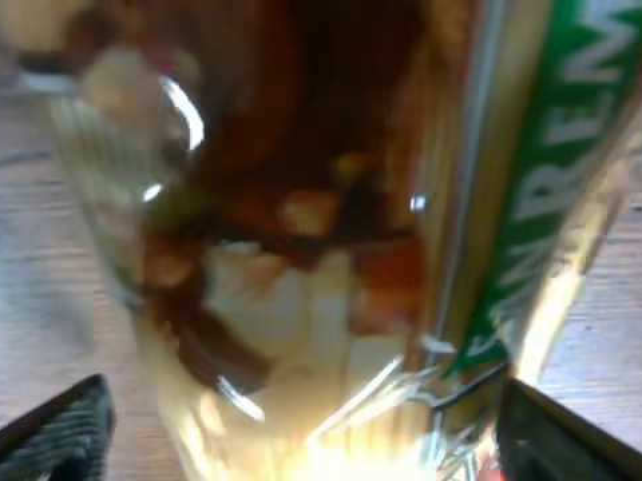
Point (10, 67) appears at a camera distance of 0.067 m.
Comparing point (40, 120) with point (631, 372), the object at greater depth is point (631, 372).
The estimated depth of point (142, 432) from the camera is 0.123 m.
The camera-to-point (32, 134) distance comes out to 0.073 m.
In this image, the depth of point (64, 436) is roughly 0.075 m.
